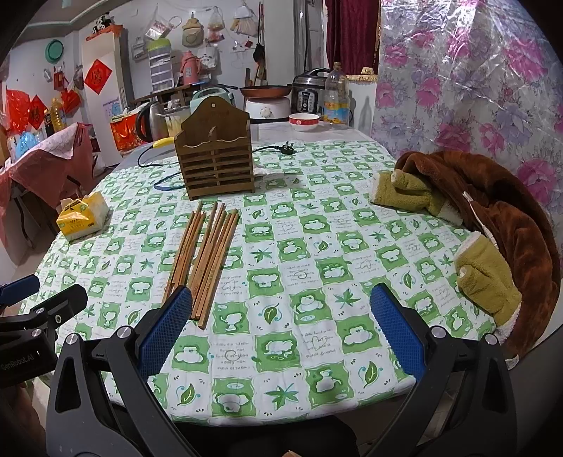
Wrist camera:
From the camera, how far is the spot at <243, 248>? roughly 0.319 meters
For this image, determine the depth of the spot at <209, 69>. roughly 1.794 meters
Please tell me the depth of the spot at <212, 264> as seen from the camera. roughly 0.291 meters
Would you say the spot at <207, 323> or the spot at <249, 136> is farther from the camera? the spot at <249, 136>
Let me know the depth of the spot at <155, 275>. roughly 0.277 meters
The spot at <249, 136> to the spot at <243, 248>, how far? roughly 0.198 meters
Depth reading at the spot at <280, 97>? roughly 0.874 meters
